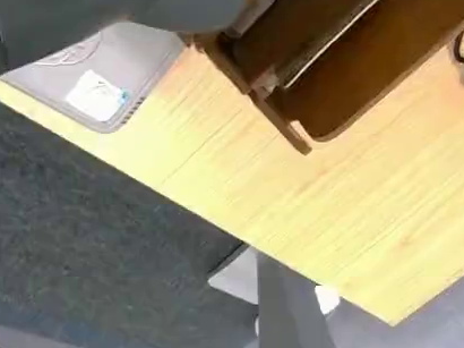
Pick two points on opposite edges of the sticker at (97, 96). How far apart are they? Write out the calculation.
Physical span ~ 2.2 cm
Edges: (86, 113), (107, 81)
Apparent span = sqrt((107 - 86)**2 + (113 - 81)**2) = 38 px
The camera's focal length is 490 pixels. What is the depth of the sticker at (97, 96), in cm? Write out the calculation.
Distance = focal length * physical span / apparent span = 490 * 2.2 / 38 = 28.4 cm
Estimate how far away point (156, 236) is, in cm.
154.8
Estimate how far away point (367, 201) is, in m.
0.449
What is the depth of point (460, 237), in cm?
54.4
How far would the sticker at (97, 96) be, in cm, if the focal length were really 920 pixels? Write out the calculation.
Distance = focal length * physical span / apparent span = 920 * 2.2 / 38 = 53.3 cm
